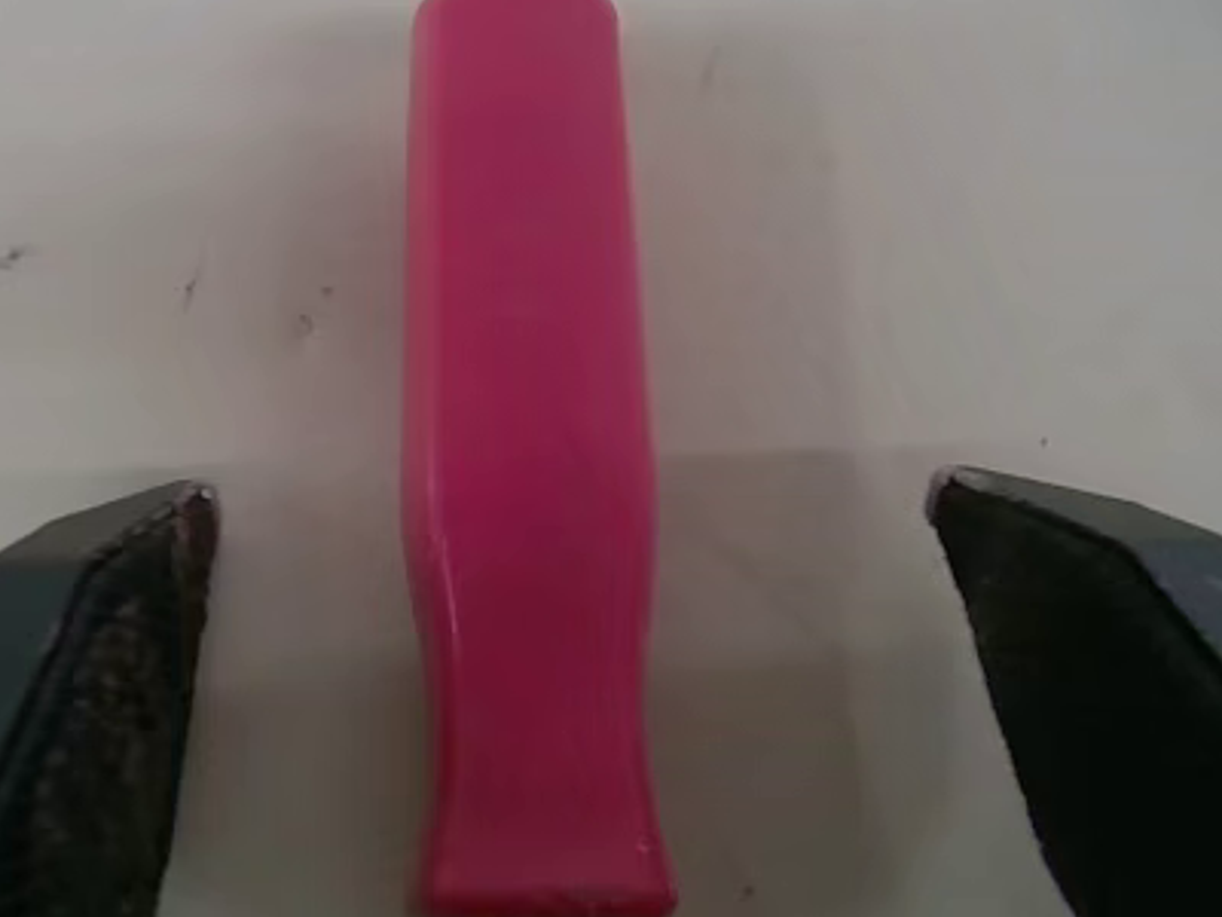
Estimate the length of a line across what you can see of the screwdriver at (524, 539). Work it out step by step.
Real size ≈ 1.8 cm
Edge pixels: (409, 544), (653, 534)
Apparent size = sqrt((653 - 409)^2 + (544 - 534)^2) = 244 px
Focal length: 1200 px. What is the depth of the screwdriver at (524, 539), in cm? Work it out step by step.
Depth = focal length * real size / apparent size = 1200 * 1.8 / 244 = 8.9 cm
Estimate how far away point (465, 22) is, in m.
0.109
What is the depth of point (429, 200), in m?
0.102
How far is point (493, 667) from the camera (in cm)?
8.4
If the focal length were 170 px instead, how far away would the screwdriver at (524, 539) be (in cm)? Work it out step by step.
Depth = focal length * real size / apparent size = 170 * 1.8 / 244 = 1.3 cm
